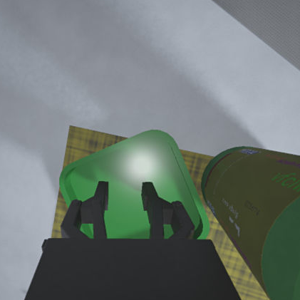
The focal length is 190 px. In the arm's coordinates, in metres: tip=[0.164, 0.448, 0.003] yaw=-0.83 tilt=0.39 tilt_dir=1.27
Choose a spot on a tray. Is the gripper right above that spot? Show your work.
Tray: at (128, 181)
Going straight down, the gripper lands at: (126, 185)
Error right in the picture ≈ 0.001 m
Error up in the picture ≈ 0.004 m
Picture right, in the arm's axes = (cos(yaw), sin(yaw)) = (cos(-0.83), sin(-0.83)) = (0.675, -0.738)
Picture up, in the arm's axes = (-sin(yaw), cos(yaw)) = (0.738, 0.675)
Move = error right × picture right + error up × picture up = 0.001 × (0.675, -0.738) + 0.004 × (0.738, 0.675) = (0.004, 0.002) m
New position = tip + move = (0.164, 0.448) + (0.004, 0.002) = (0.168, 0.450) m
Distance to move = √(0.004² + 0.002²) = 0.004 m
Lined up (within 0.02 m)? 0.004 < 0.02, so yes
